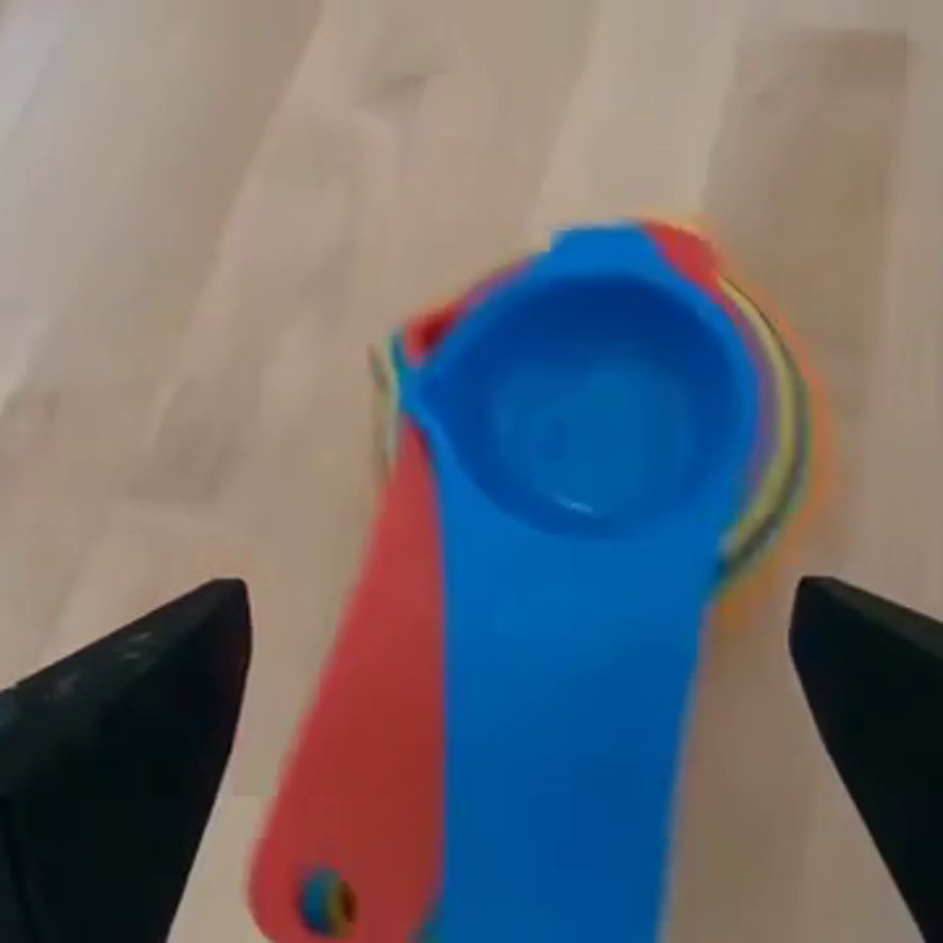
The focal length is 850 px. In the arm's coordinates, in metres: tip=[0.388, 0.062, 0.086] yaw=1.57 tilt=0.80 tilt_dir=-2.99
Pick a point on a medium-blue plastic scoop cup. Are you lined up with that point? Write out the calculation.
Medium-blue plastic scoop cup: at (582, 394)
Where the gripper would land, going straight down: (541, 663)
Offset right in the picture ≈ 0.010 m
Offset up in the picture ≈ 0.048 m
Picture right, in the arm's axes = (cos(yaw), sin(yaw)) = (cos(1.57), sin(1.57)) = (0.001, 1.000)
Picture up, in the arm's axes = (-sin(yaw), cos(yaw)) = (-1.000, 0.001)
Move = offset right * picture right + offset up * picture up = 0.010 * (0.001, 1.000) + 0.048 * (-1.000, 0.001) = (-0.048, 0.010) m
Target = tip + move = (0.388, 0.062) + (-0.048, 0.010) = (0.340, 0.072) m
Distance to move = sqrt((-0.048)^2 + 0.010^2) = 0.049 m
Lined up (within 0.02 m)? 0.049 >= 0.02, so no
